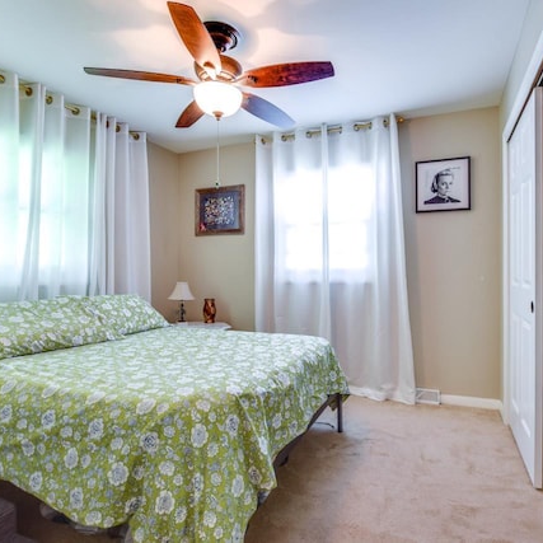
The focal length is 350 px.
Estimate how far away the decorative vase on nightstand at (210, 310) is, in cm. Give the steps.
Edge pixels: (209, 298), (209, 323)
Real span ≈ 26.7 cm
Apparent span = 323 - 298 = 25 px
Depth = focal length · real span / apparent span = 350 · 26.7 / 25 = 373.8 cm
